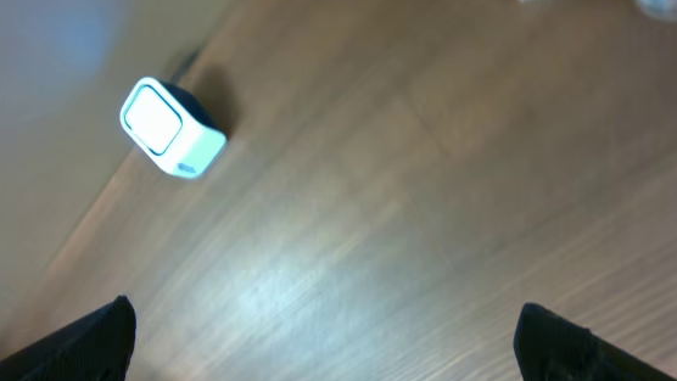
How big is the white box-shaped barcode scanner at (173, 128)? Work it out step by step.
Real size ≈ 14.1 cm
Endpoints: (134, 89), (209, 164)
Apparent size = sqrt((209 - 134)^2 + (164 - 89)^2) = 106 px
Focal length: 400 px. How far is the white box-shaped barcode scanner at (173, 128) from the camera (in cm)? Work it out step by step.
Depth = focal length * real size / apparent size = 400 * 14.1 / 106 = 53.2 cm
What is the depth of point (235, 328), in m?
0.530
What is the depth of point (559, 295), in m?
0.342
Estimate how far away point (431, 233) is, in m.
0.405
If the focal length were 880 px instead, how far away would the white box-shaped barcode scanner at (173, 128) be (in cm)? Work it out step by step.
Depth = focal length * real size / apparent size = 880 * 14.1 / 106 = 117.1 cm
